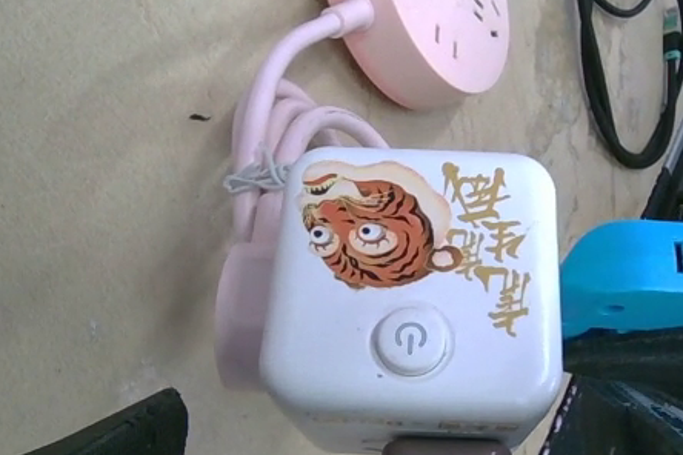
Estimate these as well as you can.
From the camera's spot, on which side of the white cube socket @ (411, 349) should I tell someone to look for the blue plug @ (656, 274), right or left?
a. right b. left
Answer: a
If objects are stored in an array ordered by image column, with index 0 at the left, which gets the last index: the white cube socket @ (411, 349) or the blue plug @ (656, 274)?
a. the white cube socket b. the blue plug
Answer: b
